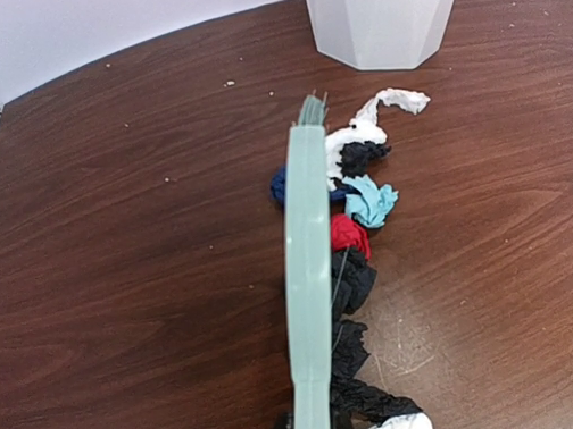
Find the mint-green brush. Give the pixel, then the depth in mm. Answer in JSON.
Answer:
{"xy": [307, 289], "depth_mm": 81}

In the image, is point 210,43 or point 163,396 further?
point 210,43

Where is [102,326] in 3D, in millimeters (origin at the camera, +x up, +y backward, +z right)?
(-89, -279, -151)

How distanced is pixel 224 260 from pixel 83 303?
0.132m

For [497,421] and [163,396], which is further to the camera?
[163,396]

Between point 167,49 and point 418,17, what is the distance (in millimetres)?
332

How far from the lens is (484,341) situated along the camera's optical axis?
0.238 metres

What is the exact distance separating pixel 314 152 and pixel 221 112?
0.318 metres

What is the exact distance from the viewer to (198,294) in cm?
28.6

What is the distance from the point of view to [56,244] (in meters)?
0.329

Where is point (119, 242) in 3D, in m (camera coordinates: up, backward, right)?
(-0.024, -0.320, -0.149)

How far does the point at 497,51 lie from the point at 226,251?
415mm

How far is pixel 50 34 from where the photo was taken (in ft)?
1.514

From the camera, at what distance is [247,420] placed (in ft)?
0.759

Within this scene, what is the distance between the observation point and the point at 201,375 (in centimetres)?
25.2

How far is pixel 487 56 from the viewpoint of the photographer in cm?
40.9

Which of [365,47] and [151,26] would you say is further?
[151,26]

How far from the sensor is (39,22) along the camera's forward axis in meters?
0.440
